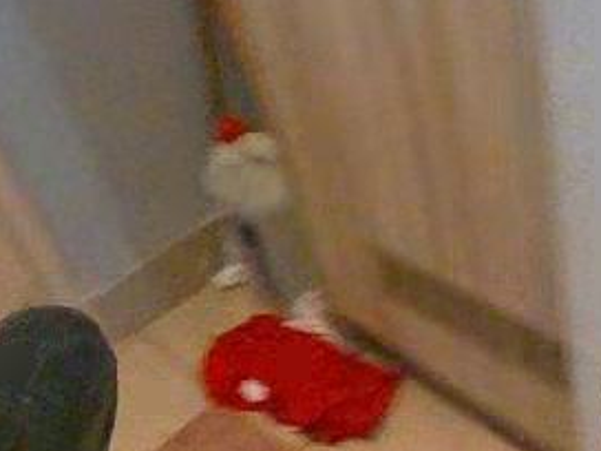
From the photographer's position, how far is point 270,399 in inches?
42.20

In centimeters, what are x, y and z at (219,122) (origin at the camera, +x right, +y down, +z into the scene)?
(-10.4, -12.9, 116.1)

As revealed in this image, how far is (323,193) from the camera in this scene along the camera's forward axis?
36.98 inches

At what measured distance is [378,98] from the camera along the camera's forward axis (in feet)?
2.540

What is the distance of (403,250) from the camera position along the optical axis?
88.1 centimetres

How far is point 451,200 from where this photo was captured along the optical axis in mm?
771

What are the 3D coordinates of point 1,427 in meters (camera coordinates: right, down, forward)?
(-0.025, 0.017, 0.074)

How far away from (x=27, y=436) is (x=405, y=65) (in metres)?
0.667

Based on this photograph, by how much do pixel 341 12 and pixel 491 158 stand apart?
0.177 meters

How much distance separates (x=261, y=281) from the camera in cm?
119.5

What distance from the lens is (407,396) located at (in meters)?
1.005

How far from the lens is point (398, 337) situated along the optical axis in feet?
3.217

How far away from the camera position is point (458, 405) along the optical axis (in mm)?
973

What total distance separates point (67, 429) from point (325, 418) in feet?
3.156

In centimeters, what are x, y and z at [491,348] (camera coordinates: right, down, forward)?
(18.4, 12.0, 84.8)

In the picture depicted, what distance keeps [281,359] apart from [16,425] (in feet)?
3.382
